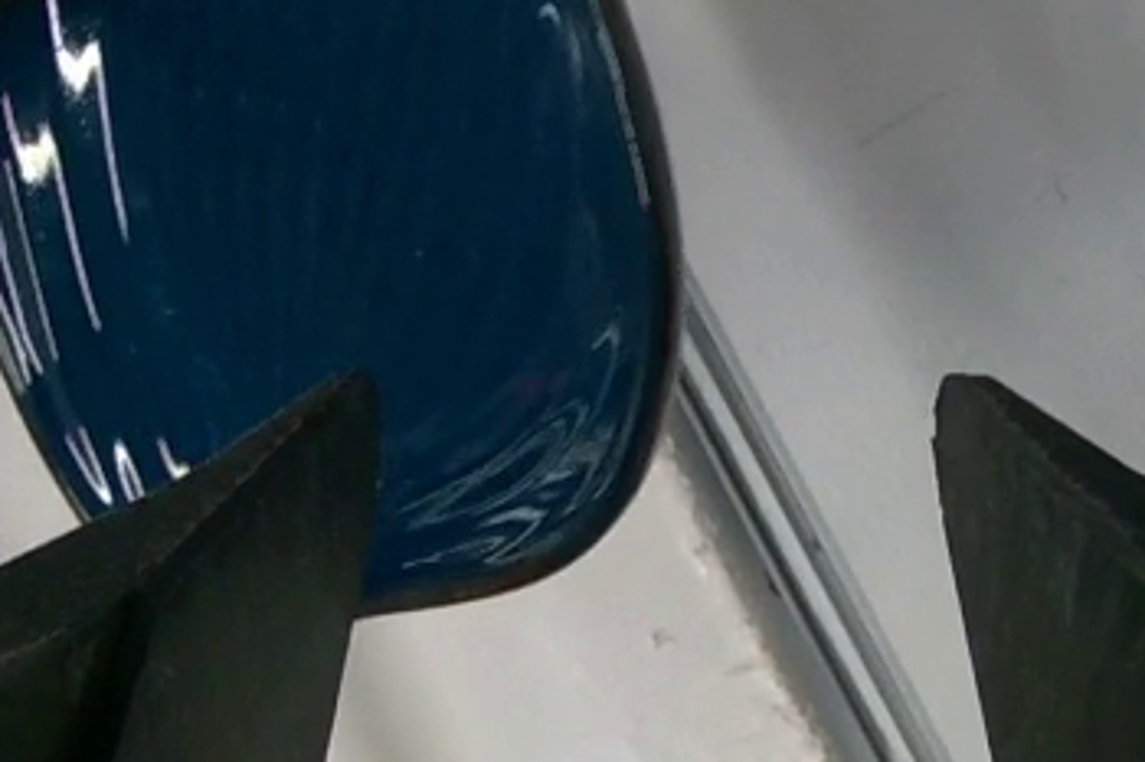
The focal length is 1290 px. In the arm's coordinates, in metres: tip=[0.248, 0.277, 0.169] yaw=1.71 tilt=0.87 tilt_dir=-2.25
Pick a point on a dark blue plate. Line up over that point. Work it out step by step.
Dark blue plate: at (348, 132)
Going straight down, the gripper lands at: (674, 394)
Offset right in the image ~ -0.068 m
Offset up in the image ~ 0.023 m
Image right, in the arm's axes = (cos(yaw), sin(yaw)) = (cos(1.71), sin(1.71)) = (-0.139, 0.990)
Image up, in the arm's axes = (-sin(yaw), cos(yaw)) = (-0.990, -0.139)
Move = offset right * image right + offset up * image up = -0.068 * (-0.139, 0.990) + 0.023 * (-0.990, -0.139) = (-0.013, -0.071) m
Target = tip + move = (0.248, 0.277) + (-0.013, -0.071) = (0.235, 0.206) m
Length of the move = sqrt((-0.013)**2 + (-0.071)**2) = 0.072 m
Lined up to begin with (within 0.02 m)? 0.072 >= 0.02, so no
